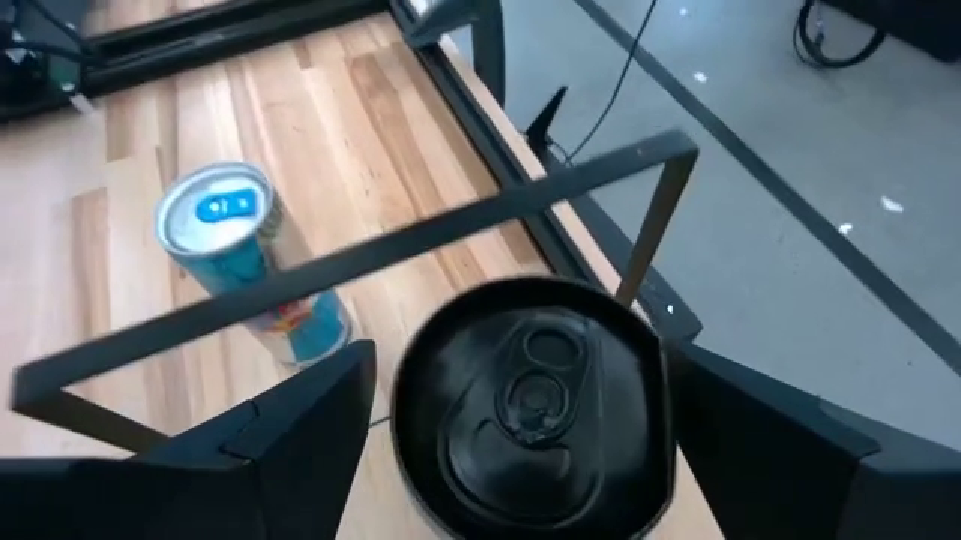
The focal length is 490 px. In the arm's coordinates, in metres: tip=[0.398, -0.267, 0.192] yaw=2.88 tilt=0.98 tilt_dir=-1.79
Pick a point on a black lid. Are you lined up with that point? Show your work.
Black lid: pixel (535, 443)
Where the gripper would land if it went straight down: (524, 353)
Offset right in the image ≈ 0.001 m
Offset up in the image ≈ -0.023 m
Image right, in the arm's axes = (cos(yaw), sin(yaw)) = (cos(2.88), sin(2.88)) = (-0.966, 0.259)
Image up, in the arm's axes = (-sin(yaw), cos(yaw)) = (-0.259, -0.966)
Move = offset right × image right + offset up × image up = 0.001 × (-0.966, 0.259) + (-0.023) × (-0.259, -0.966) = (0.005, 0.022) m
Goal = tip + move = (0.398, -0.267) + (0.005, 0.022) = (0.403, -0.245) m
Distance to move = √(0.005² + 0.022²) = 0.023 m
Lined up (within 0.02 m)? 0.023 ≥ 0.02, so no
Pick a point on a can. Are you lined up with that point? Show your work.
Can: pixel (228, 234)
Where the gripper would land if it went straight down: (524, 353)
Offset right in the image ≈ -0.119 m
Offset up in the image ≈ 0.081 m
Image right, in the arm's axes = (cos(yaw), sin(yaw)) = (cos(2.88), sin(2.88)) = (-0.966, 0.259)
Image up, in the arm's axes = (-sin(yaw), cos(yaw)) = (-0.259, -0.966)
Move = offset right × image right + offset up × image up = -0.119 × (-0.966, 0.259) + 0.081 × (-0.259, -0.966) = (0.094, -0.109) m
Goal = tip + move = (0.398, -0.267) + (0.094, -0.109) = (0.492, -0.376) m
Distance to move = √(0.094² + (-0.109)²) = 0.144 m
Lined up (within 0.02 m)? 0.144 ≥ 0.02, so no
